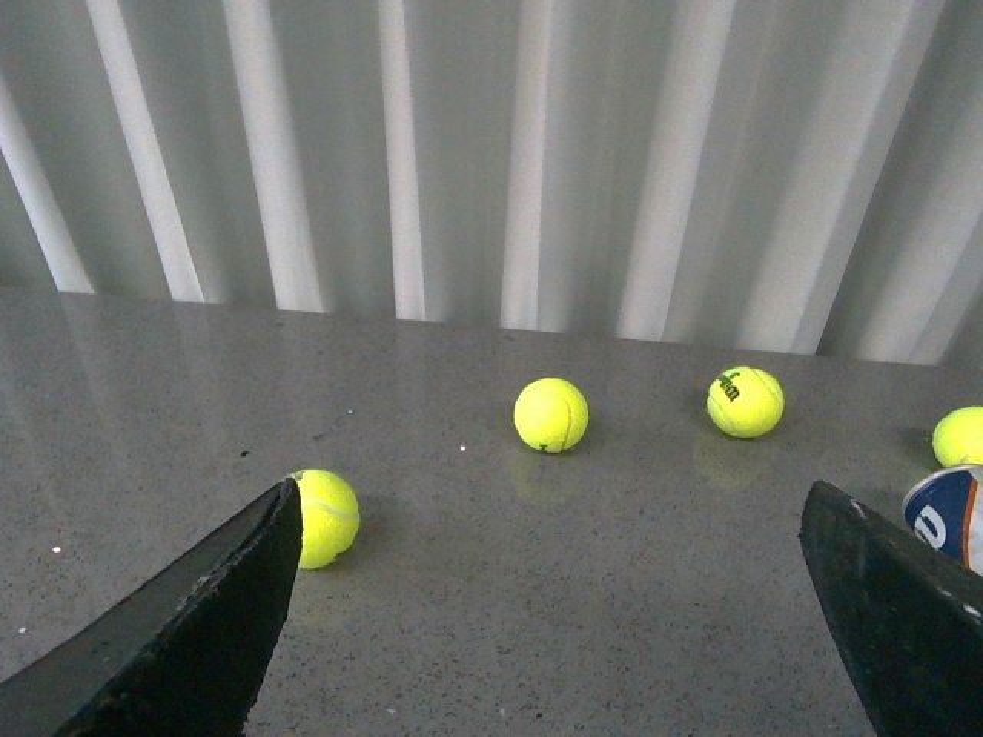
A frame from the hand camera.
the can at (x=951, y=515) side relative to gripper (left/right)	right
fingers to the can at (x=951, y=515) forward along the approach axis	8.8 in
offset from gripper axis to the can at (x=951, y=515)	right by 11.6 in, down by 8.3 in
